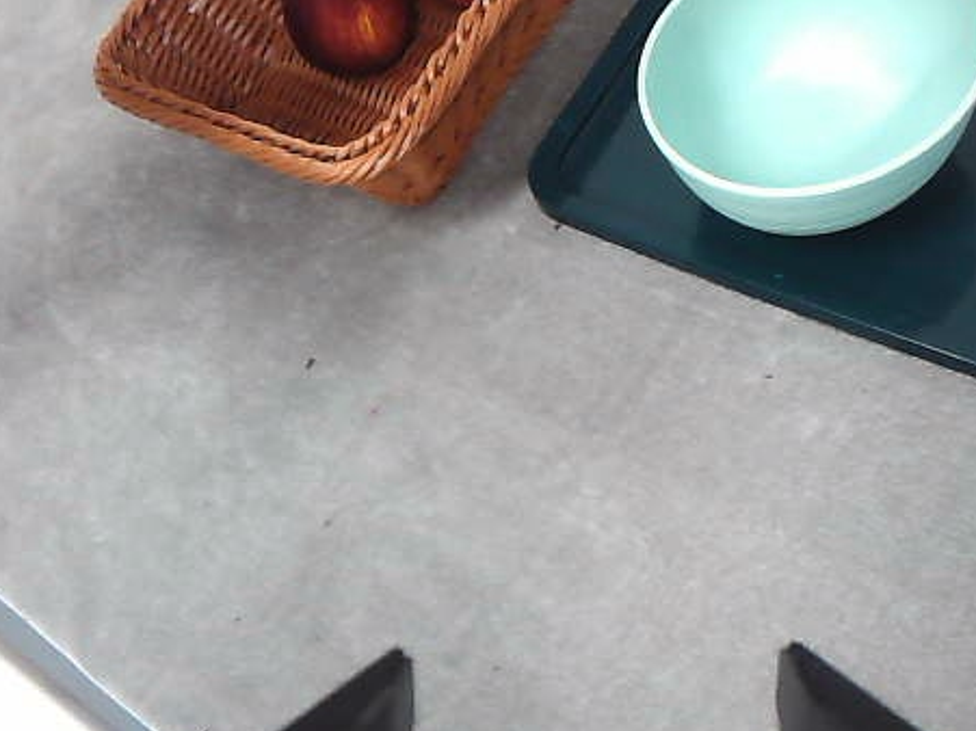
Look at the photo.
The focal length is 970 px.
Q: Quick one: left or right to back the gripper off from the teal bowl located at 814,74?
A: Left.
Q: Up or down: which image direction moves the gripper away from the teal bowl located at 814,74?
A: Down.
